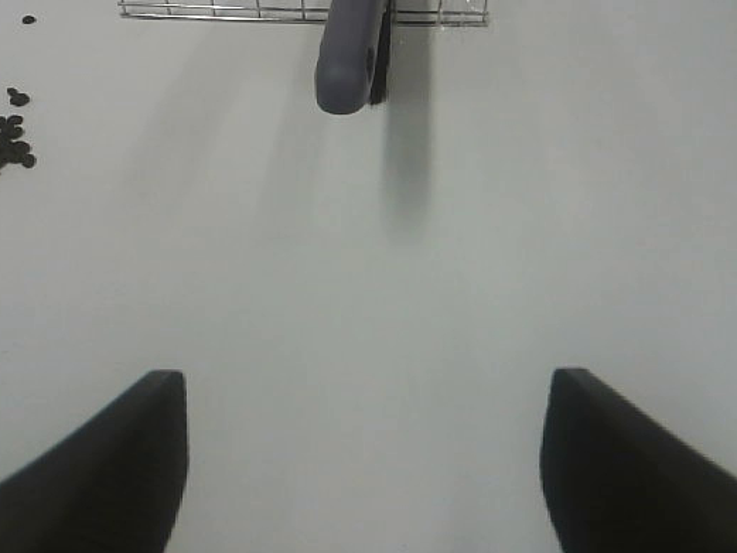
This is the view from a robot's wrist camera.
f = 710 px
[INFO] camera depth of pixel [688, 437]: 0.362 metres
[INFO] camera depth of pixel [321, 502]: 0.343 metres
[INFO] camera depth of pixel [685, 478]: 0.085 metres
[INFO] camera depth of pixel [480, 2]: 0.582 metres
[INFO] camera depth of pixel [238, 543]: 0.333 metres
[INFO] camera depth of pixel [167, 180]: 0.463 metres
